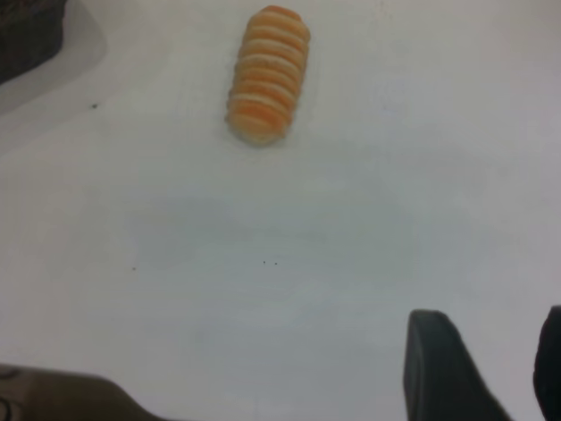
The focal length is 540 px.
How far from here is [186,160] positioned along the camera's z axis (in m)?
0.488

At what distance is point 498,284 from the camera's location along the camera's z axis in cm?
44.4

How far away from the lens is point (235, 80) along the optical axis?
0.498m

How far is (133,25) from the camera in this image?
0.557 meters

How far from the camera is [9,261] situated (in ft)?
1.451

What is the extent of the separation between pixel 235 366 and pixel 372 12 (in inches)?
15.19

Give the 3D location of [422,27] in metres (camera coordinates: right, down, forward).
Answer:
(0.146, -0.188, 0.565)

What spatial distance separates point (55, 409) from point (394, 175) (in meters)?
0.330

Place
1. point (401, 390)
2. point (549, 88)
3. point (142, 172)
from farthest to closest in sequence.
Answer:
1. point (549, 88)
2. point (142, 172)
3. point (401, 390)

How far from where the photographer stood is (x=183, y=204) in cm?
46.9

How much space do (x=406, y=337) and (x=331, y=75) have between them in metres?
0.261

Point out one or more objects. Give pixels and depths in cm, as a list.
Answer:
- bread (268, 75): 48.5 cm

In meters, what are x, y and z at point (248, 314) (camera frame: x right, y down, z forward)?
(-0.025, 0.082, 0.428)

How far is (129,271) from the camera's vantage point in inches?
17.37

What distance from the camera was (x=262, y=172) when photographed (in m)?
0.485

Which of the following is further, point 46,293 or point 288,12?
point 288,12

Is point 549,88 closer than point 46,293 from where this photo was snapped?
No

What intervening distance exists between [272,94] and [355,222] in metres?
0.134
